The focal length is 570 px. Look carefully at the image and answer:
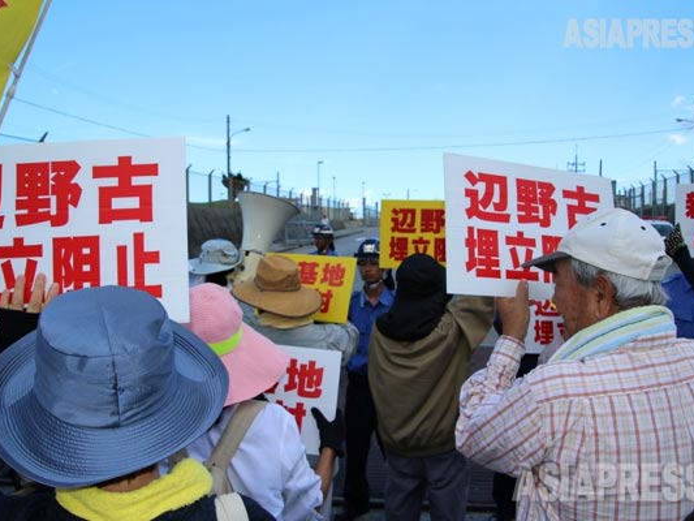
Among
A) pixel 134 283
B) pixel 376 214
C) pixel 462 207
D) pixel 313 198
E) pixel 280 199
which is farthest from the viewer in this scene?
pixel 376 214

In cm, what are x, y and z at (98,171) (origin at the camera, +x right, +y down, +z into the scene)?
(-88, -31, 201)

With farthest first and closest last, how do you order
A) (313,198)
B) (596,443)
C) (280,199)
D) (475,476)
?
(313,198), (280,199), (475,476), (596,443)

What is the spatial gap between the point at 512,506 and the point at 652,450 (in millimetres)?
2418

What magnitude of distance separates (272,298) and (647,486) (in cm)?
197

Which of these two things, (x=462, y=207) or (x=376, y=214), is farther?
(x=376, y=214)

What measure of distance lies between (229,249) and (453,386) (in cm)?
236

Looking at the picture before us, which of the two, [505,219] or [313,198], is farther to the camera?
[313,198]

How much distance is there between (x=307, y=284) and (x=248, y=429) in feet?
8.04

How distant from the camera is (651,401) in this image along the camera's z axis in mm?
1374

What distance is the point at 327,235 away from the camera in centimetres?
694

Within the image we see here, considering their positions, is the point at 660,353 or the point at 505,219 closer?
the point at 660,353

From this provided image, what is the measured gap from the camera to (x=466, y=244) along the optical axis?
235 centimetres

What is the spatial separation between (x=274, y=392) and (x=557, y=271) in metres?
1.47

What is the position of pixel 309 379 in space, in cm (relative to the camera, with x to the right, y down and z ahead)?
(-18, 57, 274)

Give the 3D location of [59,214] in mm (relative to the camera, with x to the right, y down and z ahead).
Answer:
(-1010, -162, 2000)

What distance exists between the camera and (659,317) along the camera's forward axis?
145cm

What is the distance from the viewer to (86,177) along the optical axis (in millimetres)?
2004

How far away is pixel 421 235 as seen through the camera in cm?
434

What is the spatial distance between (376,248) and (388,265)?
1.31 feet

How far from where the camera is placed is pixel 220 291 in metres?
1.94

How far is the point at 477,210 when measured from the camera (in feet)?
7.86

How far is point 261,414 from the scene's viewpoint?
63.9 inches
